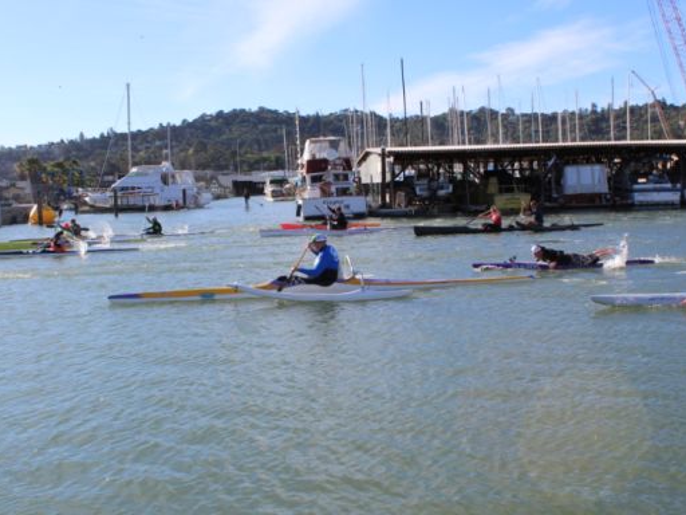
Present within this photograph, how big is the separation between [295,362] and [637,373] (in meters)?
5.42

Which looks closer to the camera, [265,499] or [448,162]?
[265,499]

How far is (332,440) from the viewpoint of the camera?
9.14 metres

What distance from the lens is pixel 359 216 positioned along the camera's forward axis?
4839 centimetres

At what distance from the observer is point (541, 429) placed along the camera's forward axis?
9073 mm

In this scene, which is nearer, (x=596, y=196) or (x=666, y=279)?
(x=666, y=279)

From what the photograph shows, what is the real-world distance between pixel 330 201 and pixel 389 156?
254 inches

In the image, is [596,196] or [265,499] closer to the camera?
[265,499]

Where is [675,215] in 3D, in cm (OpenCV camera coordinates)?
(1979, -251, 4494)

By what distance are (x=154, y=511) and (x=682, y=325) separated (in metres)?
10.7

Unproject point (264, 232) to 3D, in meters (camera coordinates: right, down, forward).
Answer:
(-4.02, -1.27, 39.24)

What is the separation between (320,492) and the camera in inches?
306

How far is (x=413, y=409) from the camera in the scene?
33.1 ft

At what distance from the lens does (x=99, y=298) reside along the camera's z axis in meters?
20.5

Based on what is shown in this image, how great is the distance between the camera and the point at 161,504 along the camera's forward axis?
7.73 m

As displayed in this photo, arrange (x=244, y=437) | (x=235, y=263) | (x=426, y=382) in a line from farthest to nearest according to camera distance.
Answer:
(x=235, y=263) → (x=426, y=382) → (x=244, y=437)

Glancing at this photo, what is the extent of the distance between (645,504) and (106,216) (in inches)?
2875

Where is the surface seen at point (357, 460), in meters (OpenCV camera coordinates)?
(0.16, 2.27, 8.51)

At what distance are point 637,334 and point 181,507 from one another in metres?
9.26

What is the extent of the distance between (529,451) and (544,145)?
43415mm

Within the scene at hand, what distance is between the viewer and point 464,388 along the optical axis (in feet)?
35.8

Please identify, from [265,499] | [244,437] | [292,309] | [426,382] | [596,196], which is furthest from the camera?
[596,196]

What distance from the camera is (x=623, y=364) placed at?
1185cm
